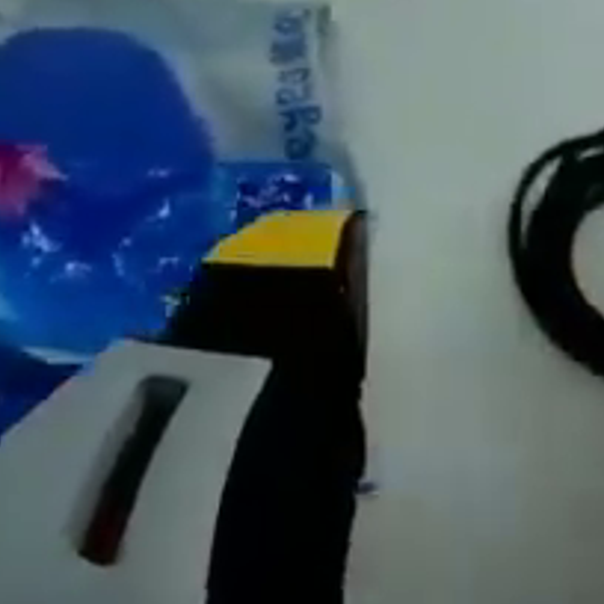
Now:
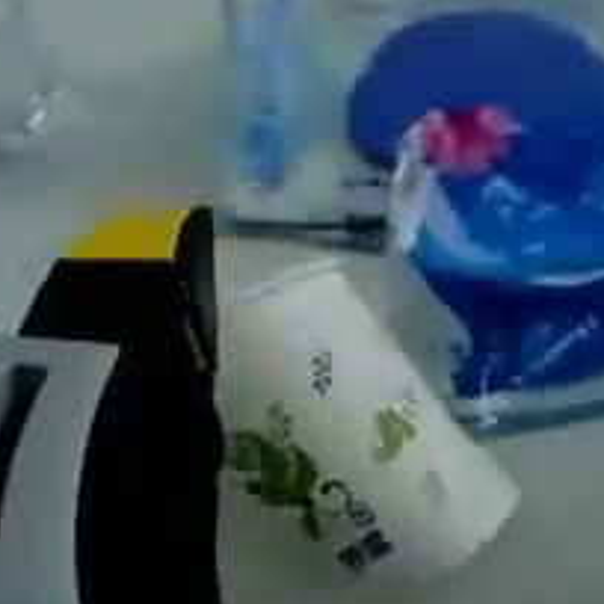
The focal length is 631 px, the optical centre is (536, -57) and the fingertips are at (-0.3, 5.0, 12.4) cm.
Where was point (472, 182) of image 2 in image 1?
[13, 223]
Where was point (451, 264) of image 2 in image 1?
out of view
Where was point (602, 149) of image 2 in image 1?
[142, 209]
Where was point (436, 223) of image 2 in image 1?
out of view
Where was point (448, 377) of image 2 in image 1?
out of view
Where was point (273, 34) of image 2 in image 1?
out of view
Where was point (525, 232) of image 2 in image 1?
[47, 288]
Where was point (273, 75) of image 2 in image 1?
out of view
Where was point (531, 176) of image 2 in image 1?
[63, 228]
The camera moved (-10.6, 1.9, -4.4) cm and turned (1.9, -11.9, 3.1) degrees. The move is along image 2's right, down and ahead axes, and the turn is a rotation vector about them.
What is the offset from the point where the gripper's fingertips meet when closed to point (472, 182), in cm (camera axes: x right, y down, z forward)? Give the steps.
In image 1: (13, 223)
Lens distortion: too large to triangulate
Depth by eye ≈ 19.7 cm
Right of the camera ≈ -2.1 cm
Down from the camera ≈ 7.9 cm
Offset = (right, down, depth) − fingertips = (-2.1, 7.9, 19.7) − (-0.3, 5.0, 12.4) = (-1.8, 2.9, 7.3) cm
Between the fingers? no
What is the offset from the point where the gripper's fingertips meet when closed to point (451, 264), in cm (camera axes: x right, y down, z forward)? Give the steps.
In image 1: out of view, so can't triangulate
Depth by eye ≈ 15.9 cm
Right of the camera ≈ -2.4 cm
Down from the camera ≈ 9.0 cm
Offset = (right, down, depth) − fingertips = (-2.4, 9.0, 15.9) − (-0.3, 5.0, 12.4) = (-2.1, 4.0, 3.5) cm
Between the fingers? no
